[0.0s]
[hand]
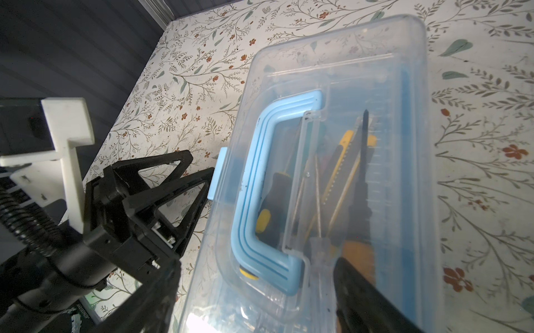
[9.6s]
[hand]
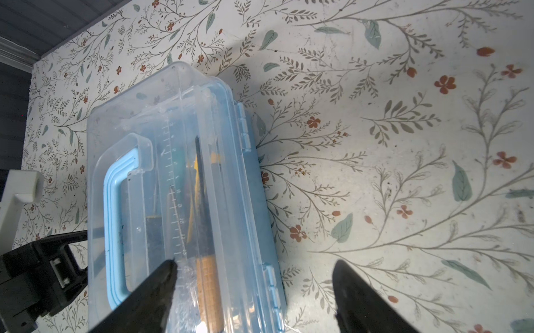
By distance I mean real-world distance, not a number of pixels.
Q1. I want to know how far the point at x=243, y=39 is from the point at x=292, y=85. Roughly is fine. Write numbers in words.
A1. four inches

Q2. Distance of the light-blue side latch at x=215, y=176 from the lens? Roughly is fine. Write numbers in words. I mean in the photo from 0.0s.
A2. seven inches

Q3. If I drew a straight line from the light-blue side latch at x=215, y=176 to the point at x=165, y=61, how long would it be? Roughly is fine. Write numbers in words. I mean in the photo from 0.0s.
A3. twenty-one inches

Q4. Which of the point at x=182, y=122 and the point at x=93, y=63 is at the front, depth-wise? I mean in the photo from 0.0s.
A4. the point at x=182, y=122

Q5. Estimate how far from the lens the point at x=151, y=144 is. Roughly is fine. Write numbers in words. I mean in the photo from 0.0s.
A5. seventeen inches

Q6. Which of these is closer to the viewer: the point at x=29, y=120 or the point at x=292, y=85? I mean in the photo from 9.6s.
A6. the point at x=292, y=85

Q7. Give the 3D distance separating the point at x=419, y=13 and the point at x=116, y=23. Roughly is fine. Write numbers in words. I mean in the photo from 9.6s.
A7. twenty-two inches

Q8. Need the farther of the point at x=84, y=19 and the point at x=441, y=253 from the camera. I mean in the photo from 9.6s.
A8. the point at x=84, y=19

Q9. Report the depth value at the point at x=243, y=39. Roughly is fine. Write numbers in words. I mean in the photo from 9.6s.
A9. eleven inches

